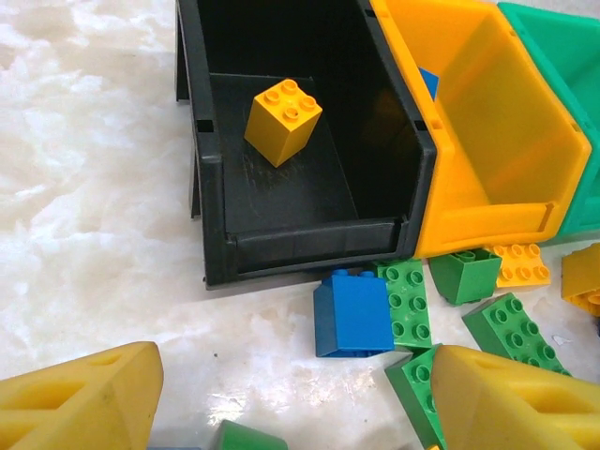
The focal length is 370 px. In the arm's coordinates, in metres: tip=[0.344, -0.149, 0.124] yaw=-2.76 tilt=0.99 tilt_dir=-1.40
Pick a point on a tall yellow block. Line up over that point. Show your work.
Tall yellow block: at (284, 114)
Going straight down, the gripper lands at: (230, 395)
Error right in the image ≈ 0.011 m
Error up in the image ≈ 0.149 m
Image right, in the arm's axes = (cos(yaw), sin(yaw)) = (cos(-2.76), sin(-2.76)) = (-0.928, -0.372)
Image up, in the arm's axes = (-sin(yaw), cos(yaw)) = (0.372, -0.928)
Move = error right * image right + error up * image up = 0.011 * (-0.928, -0.372) + 0.149 * (0.372, -0.928) = (0.045, -0.142) m
Target = tip + move = (0.344, -0.149) + (0.045, -0.142) = (0.389, -0.291) m
Distance to move = sqrt(0.045^2 + (-0.142)^2) = 0.149 m
Lined up before the move (within 0.02 m)? 0.149 >= 0.02, so no
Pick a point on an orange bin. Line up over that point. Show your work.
Orange bin: at (513, 150)
Going straight down, the gripper lands at: (230, 395)
Error right in the image ≈ 0.186 m
Error up in the image ≈ 0.167 m
Image right, in the arm's axes = (cos(yaw), sin(yaw)) = (cos(-2.76), sin(-2.76)) = (-0.928, -0.372)
Image up, in the arm's axes = (-sin(yaw), cos(yaw)) = (0.372, -0.928)
Move = error right * image right + error up * image up = 0.186 * (-0.928, -0.372) + 0.167 * (0.372, -0.928) = (-0.110, -0.224) m
Target = tip + move = (0.344, -0.149) + (-0.110, -0.224) = (0.234, -0.373) m
Distance to move = sqrt((-0.110)^2 + (-0.224)^2) = 0.250 m
Lined up before the move (within 0.02 m)? 0.250 >= 0.02, so no
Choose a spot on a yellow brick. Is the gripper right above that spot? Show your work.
Yellow brick: at (521, 269)
Going straight down, the gripper lands at: (230, 395)
Error right in the image ≈ 0.183 m
Error up in the image ≈ 0.080 m
Image right, in the arm's axes = (cos(yaw), sin(yaw)) = (cos(-2.76), sin(-2.76)) = (-0.928, -0.372)
Image up, in the arm's axes = (-sin(yaw), cos(yaw)) = (0.372, -0.928)
Move = error right * image right + error up * image up = 0.183 * (-0.928, -0.372) + 0.080 * (0.372, -0.928) = (-0.140, -0.142) m
Target = tip + move = (0.344, -0.149) + (-0.140, -0.142) = (0.204, -0.291) m
Distance to move = sqrt((-0.140)^2 + (-0.142)^2) = 0.199 m
Lined up (within 0.02 m)? 0.199 >= 0.02, so no
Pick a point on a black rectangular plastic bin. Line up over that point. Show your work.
Black rectangular plastic bin: at (344, 203)
Going straight down, the gripper lands at: (230, 395)
Error right in the image ≈ 0.066 m
Error up in the image ≈ 0.121 m
Image right, in the arm's axes = (cos(yaw), sin(yaw)) = (cos(-2.76), sin(-2.76)) = (-0.928, -0.372)
Image up, in the arm's axes = (-sin(yaw), cos(yaw)) = (0.372, -0.928)
Move = error right * image right + error up * image up = 0.066 * (-0.928, -0.372) + 0.121 * (0.372, -0.928) = (-0.016, -0.137) m
Target = tip + move = (0.344, -0.149) + (-0.016, -0.137) = (0.328, -0.286) m
Distance to move = sqrt((-0.016)^2 + (-0.137)^2) = 0.138 m
Lined up before the move (within 0.02 m)? 0.138 >= 0.02, so no
